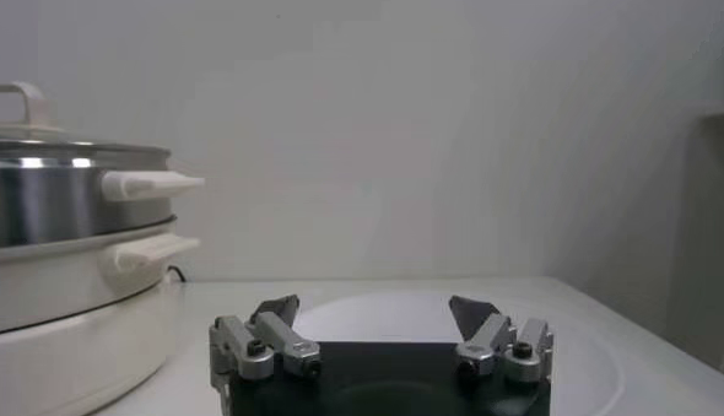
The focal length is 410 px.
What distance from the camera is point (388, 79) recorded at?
2.240 ft

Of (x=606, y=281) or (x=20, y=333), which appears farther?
(x=606, y=281)

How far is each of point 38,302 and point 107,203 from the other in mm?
84

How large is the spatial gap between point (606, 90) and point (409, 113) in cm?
32.8

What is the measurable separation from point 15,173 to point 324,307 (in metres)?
0.319

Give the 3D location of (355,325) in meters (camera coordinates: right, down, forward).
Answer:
(-0.008, 0.137, 0.474)

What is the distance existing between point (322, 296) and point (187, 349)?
23.0 centimetres

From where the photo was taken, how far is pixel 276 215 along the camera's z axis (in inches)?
28.22

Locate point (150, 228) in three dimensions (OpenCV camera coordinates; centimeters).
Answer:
(-18.9, 1.9, 35.9)

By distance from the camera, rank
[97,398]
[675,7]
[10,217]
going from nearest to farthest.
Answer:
[10,217]
[97,398]
[675,7]

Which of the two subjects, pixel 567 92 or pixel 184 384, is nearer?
pixel 184 384

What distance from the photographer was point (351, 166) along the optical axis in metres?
0.702

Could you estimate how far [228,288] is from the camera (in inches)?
26.97

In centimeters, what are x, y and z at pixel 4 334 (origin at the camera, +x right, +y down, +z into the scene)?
(-24.6, 8.7, 27.4)

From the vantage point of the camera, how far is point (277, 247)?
72.3cm

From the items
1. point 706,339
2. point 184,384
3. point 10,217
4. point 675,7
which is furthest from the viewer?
point 706,339

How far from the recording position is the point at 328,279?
2.382ft

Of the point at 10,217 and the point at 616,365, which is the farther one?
the point at 616,365

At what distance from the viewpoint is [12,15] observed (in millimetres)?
699

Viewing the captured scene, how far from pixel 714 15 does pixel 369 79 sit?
1.832 feet

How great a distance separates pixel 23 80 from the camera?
0.715 metres

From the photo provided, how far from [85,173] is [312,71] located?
0.454m

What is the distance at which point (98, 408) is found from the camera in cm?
33.4
